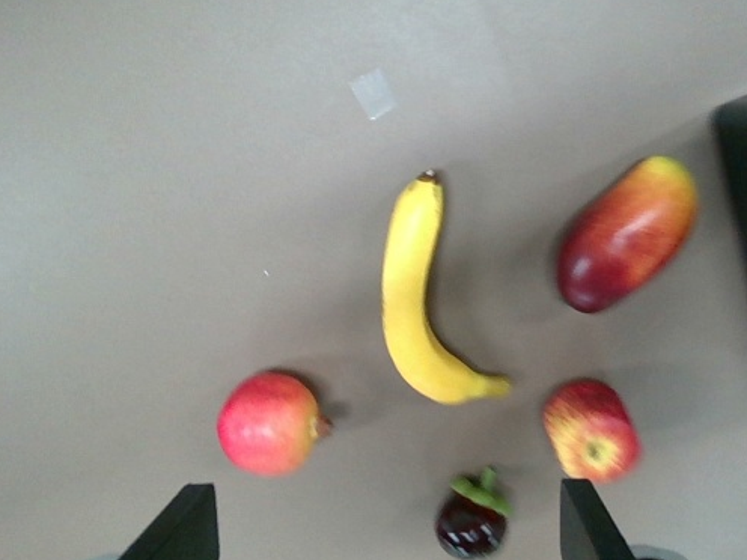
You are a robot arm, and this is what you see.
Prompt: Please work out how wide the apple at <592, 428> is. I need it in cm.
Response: 6.1 cm

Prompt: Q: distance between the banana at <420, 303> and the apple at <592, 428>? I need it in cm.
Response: 15.6 cm

